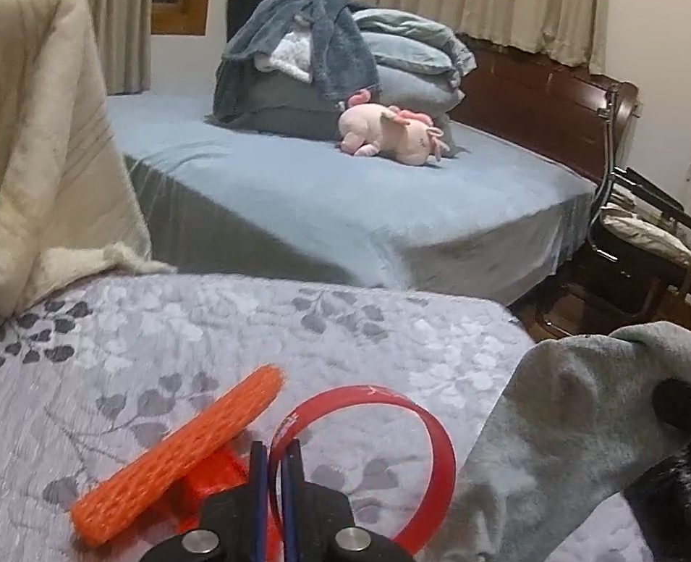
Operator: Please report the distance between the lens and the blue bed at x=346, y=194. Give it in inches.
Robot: 32.1 in
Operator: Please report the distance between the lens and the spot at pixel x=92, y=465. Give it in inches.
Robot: 8.4 in
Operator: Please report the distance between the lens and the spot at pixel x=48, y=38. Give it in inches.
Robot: 11.6 in
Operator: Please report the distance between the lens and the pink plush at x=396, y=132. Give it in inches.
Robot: 47.0 in
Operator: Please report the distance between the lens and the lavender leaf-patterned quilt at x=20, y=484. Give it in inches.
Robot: 7.2 in
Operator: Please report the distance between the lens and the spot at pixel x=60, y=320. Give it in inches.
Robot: 12.4 in
